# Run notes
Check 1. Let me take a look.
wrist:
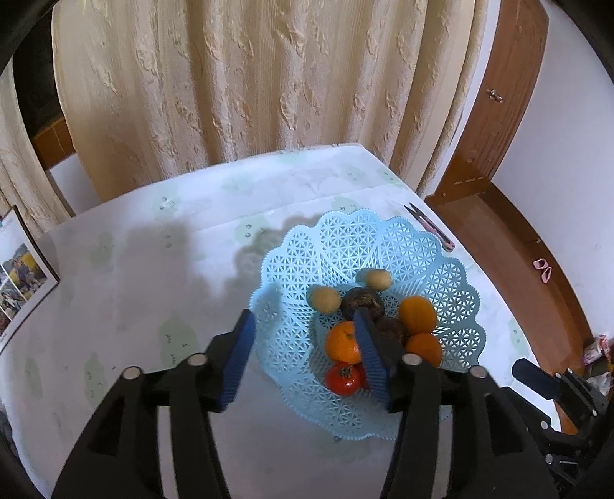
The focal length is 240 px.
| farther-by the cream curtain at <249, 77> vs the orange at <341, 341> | 267 mm. |
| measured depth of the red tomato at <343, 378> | 160 mm. |
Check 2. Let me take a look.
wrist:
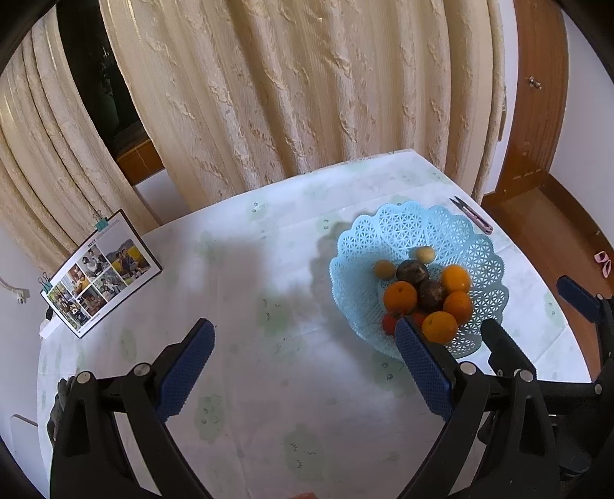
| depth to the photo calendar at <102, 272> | 326 mm. |
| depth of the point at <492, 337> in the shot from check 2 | 100 mm. |
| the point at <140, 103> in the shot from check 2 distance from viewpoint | 370 mm. |
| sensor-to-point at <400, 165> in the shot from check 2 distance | 449 mm. |
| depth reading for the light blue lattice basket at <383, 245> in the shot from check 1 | 250 mm. |
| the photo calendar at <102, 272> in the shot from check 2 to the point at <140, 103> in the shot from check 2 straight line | 391 mm. |
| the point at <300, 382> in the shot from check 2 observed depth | 235 mm. |
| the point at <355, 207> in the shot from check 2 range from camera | 392 mm. |
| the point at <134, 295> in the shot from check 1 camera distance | 217 mm. |
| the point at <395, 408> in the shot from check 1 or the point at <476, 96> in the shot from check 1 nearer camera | The point at <395, 408> in the shot from check 1. |
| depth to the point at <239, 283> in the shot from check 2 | 339 mm. |
